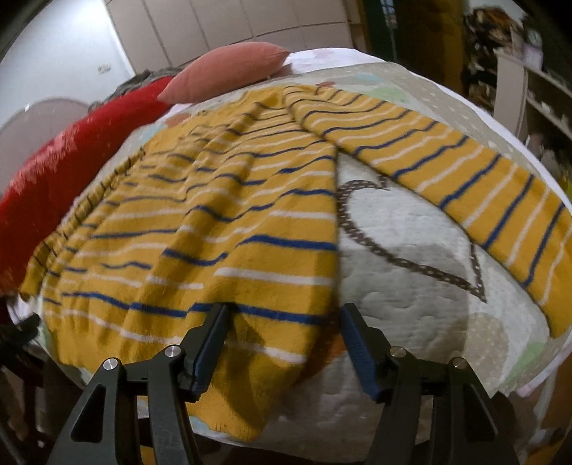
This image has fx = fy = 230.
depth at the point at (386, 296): 11.1 centimetres
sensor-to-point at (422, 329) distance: 9.6 centimetres
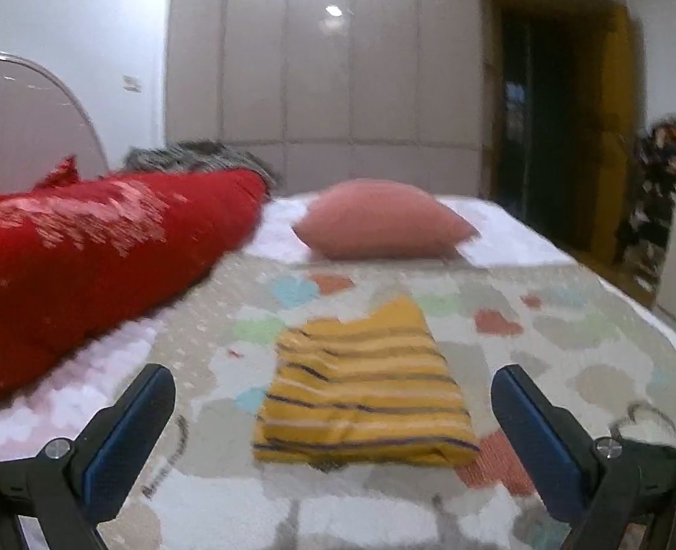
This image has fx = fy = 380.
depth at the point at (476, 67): 204.1 centimetres
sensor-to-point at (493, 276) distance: 76.6 centimetres
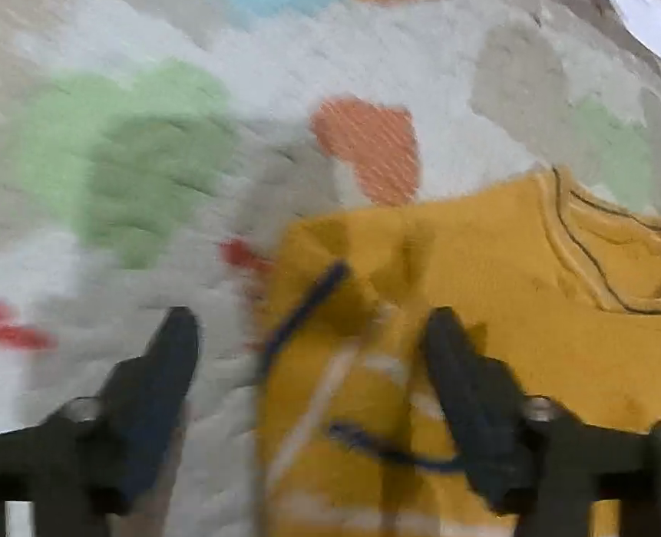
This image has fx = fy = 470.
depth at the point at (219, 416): 14.0 centimetres
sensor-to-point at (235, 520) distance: 13.0 centimetres
